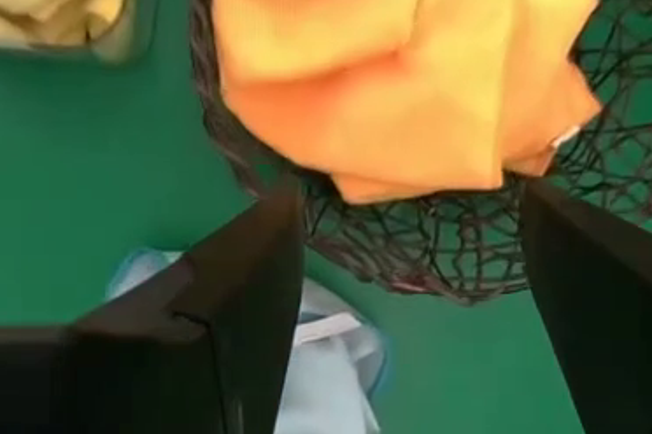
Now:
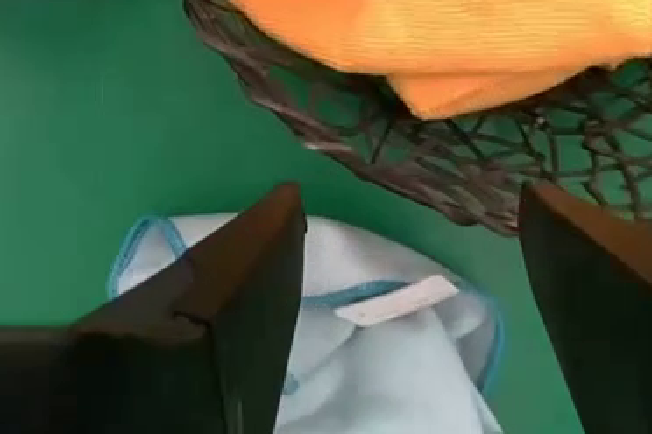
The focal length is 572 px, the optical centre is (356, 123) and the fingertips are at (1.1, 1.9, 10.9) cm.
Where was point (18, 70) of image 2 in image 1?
[52, 123]
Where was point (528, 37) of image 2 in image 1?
[419, 164]
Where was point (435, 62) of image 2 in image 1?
[360, 169]
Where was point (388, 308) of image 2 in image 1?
[308, 333]
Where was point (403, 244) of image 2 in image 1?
[326, 287]
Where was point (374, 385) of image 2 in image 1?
[294, 389]
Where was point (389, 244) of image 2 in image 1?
[317, 286]
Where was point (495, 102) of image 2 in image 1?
[398, 197]
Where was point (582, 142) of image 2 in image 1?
[457, 230]
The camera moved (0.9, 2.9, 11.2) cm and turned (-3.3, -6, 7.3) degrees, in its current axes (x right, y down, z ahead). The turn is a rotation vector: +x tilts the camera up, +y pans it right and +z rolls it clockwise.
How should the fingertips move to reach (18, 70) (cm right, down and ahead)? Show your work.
Match in image 1: (52, 123)
Lens distortion: small
With the camera's turn undone = (52, 123) rotated by (3.3, 6, -7.3) degrees = (125, 124)
Shift in x = 125 - 18 = 107 px
Pixels from centre = 125 - 356 = -231 px
Depth = (focal length · move right - pixels from centre · move ahead) / shift = (572 · 0.9 - (-231) · 11.2) / 107 = (514.8 - (-2587.2)) / 107 = 3102 / 107 = 29.0 cm
Right of the camera ≈ -17.3 cm
Down from the camera ≈ -2.7 cm
Offset = (right, down, depth) - fingertips = (-17.3, -2.7, 29.0) - (1.1, 1.9, 10.9) = (-18.4, -4.6, 18.1) cm
Would closing now pinch that exact spot? no
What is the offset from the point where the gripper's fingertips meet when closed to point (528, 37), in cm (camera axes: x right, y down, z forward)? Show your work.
Match in image 1: (419, 164)
Lens distortion: small
With the camera's turn undone = (419, 164) rotated by (3.3, 6, -7.3) degrees = (483, 119)
Shift in y = 119 - 37 = 82 px
Pixels from centre = 119 - 123 = -4 px
Depth = (focal length · move down - pixels from centre · move ahead) / shift = (572 · 2.9 - (-4) · 11.2) / 82 = (1658.8 - (-44.8)) / 82 = 1703.6 / 82 = 20.8 cm
Right of the camera = (x - centre x) · depth / focal length = (528 - 356) · 20.8 / 572 = 6.3 cm
Down from the camera = (y - centre y) · depth / focal length = (37 - 123) · 20.8 / 572 = -3.1 cm
Offset = (right, down, depth) - fingertips = (6.3, -3.1, 20.8) - (1.1, 1.9, 10.9) = (5.2, -5.0, 9.9) cm
Would closing now pinch that exact spot? no
